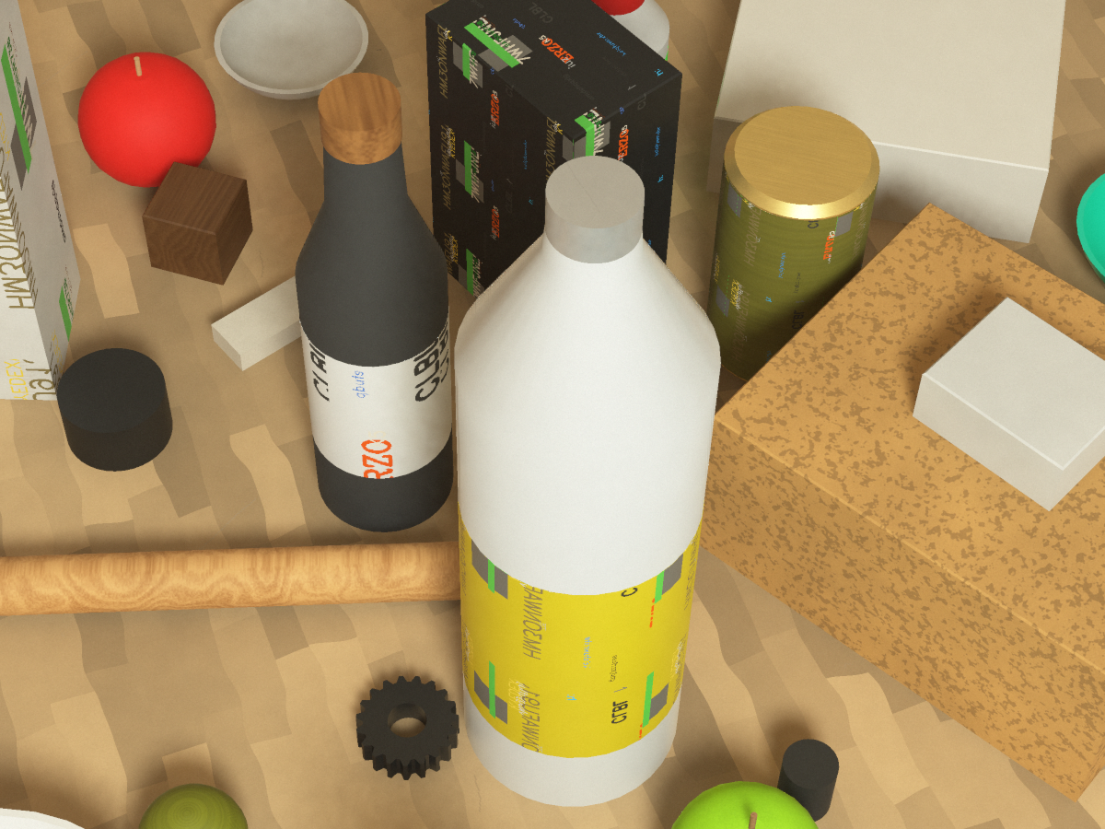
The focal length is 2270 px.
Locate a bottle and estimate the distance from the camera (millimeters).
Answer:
(374,321), 874 millimeters

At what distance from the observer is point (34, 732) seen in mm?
922

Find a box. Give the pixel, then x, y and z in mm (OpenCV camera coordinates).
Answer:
[1019, 402], at (182, -5, 882)

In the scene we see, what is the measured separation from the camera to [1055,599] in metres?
0.861

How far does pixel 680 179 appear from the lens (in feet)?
3.661

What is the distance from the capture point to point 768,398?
917mm

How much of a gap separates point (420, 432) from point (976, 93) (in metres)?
0.336

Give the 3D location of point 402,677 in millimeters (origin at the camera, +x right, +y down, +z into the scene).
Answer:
(-61, 107, 927)

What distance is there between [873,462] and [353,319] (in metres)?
0.213

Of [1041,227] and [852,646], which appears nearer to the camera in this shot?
[852,646]

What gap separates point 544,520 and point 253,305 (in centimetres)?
33.6

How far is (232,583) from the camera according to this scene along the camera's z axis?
37.06 inches

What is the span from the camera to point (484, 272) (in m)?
1.043

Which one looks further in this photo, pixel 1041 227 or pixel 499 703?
pixel 1041 227

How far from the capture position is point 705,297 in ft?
3.510

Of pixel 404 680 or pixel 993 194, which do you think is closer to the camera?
pixel 404 680

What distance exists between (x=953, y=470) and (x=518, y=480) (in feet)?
0.758

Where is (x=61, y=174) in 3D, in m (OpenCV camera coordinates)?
(-0.241, -0.117, 1.111)

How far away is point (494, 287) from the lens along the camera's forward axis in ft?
2.415
